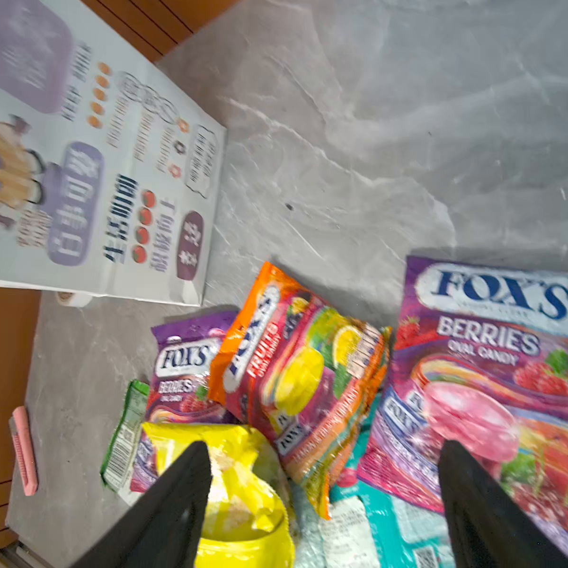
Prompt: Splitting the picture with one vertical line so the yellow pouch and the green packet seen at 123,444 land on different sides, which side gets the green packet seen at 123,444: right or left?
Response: left

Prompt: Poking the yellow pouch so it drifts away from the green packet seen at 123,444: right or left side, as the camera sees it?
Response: left

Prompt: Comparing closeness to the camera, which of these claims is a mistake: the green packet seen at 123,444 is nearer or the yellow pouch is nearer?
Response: the green packet is nearer

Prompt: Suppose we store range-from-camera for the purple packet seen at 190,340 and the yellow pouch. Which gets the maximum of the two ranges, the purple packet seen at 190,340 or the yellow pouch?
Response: the purple packet

